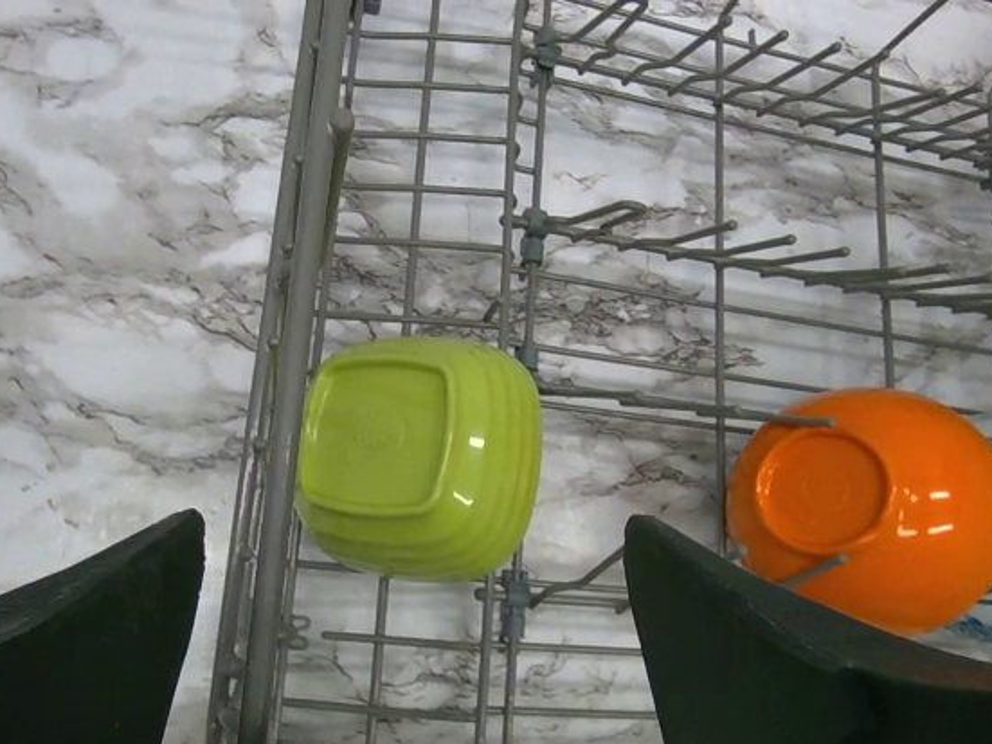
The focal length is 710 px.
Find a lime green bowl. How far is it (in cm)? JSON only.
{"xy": [422, 445], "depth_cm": 25.7}
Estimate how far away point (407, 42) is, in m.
0.418
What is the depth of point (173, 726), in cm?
31.8
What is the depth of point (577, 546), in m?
0.377
